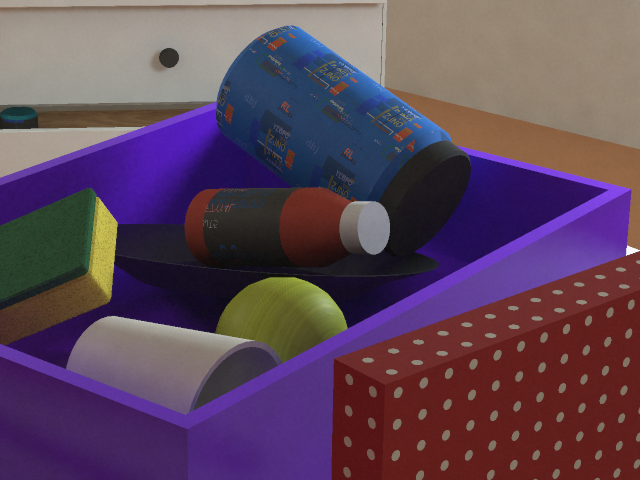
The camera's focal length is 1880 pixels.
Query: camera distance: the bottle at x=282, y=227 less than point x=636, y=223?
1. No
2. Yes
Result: 2. Yes
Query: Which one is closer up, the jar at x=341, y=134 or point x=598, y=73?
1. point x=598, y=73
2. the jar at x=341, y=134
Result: 2. the jar at x=341, y=134
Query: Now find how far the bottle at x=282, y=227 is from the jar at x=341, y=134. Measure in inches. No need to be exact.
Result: 3 inches
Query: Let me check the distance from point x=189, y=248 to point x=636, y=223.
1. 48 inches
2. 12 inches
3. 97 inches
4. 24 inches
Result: 3. 97 inches
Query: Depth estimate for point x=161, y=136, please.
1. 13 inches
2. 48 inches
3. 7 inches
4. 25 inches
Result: 2. 48 inches
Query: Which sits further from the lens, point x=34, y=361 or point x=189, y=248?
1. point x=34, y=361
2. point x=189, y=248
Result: 2. point x=189, y=248
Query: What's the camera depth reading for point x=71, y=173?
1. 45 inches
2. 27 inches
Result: 1. 45 inches
